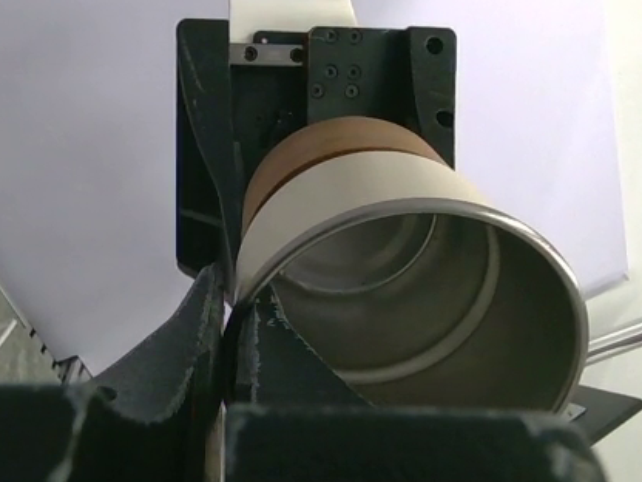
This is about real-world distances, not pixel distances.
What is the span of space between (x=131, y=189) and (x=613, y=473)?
112.9cm

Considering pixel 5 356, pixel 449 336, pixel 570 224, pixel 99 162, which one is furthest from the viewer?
pixel 570 224

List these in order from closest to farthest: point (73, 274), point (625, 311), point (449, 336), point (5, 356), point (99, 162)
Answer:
point (449, 336)
point (5, 356)
point (99, 162)
point (73, 274)
point (625, 311)

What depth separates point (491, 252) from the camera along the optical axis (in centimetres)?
16.8

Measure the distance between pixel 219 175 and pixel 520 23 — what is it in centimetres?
73.1

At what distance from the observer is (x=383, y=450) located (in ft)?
0.109

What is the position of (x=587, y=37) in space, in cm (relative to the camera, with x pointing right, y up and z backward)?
(36.5, 28.0, -85.0)

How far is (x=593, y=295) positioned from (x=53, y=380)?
0.882 m

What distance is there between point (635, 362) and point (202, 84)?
1170mm

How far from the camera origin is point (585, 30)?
845 millimetres

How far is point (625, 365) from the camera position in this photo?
3.848ft

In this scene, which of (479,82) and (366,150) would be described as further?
(479,82)

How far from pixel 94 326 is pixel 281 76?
2.327 ft

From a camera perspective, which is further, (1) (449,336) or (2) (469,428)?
(1) (449,336)

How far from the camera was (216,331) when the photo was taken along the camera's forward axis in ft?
0.344

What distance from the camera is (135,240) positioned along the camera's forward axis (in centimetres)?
81.2

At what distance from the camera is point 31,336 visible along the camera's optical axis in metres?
0.799

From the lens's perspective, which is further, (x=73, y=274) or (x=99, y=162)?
(x=73, y=274)

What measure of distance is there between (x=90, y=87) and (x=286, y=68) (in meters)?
0.543

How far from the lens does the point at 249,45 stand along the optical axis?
24.6 centimetres

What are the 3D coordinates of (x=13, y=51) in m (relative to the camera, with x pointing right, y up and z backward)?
(-0.366, 0.225, -0.675)

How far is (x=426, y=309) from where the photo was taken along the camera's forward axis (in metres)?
0.179

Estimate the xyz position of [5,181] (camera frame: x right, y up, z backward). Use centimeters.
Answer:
(-40.7, 7.6, -74.1)
